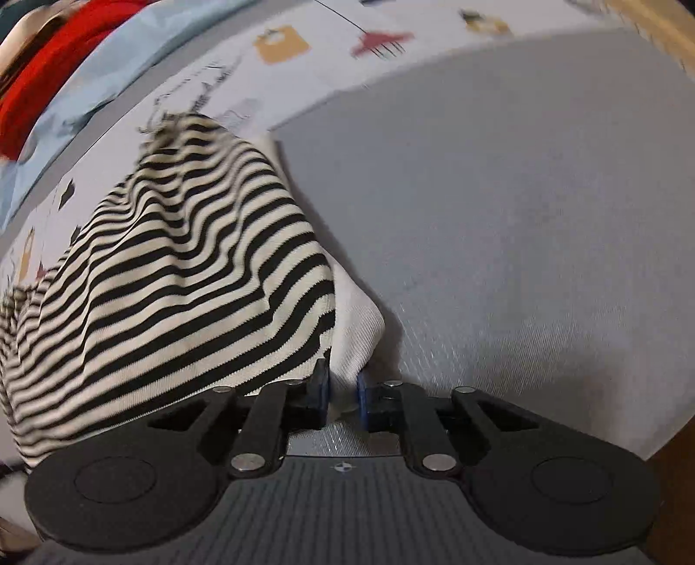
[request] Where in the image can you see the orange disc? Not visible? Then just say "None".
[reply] None
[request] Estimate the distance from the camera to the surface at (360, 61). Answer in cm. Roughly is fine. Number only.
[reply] 28
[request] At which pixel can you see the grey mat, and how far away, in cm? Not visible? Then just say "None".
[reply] (521, 217), 19 cm
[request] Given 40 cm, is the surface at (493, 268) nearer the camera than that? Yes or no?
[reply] Yes.
